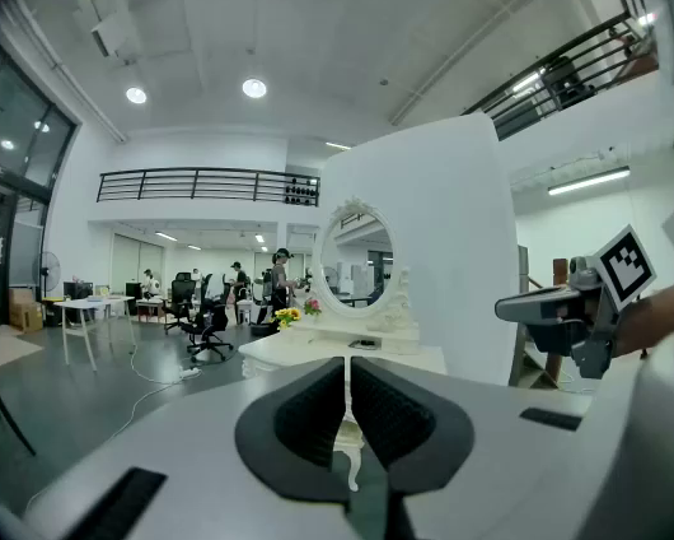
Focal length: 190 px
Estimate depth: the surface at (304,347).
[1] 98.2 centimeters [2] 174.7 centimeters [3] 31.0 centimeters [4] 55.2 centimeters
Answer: [1]
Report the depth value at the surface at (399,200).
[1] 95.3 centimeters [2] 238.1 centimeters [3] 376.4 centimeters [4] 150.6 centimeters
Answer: [4]
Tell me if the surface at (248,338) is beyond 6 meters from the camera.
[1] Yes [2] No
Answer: [2]
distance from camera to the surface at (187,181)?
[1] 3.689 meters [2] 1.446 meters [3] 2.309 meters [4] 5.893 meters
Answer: [1]
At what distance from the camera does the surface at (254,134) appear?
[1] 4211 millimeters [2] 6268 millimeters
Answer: [1]
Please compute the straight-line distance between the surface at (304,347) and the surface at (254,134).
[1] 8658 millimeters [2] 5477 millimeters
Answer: [2]
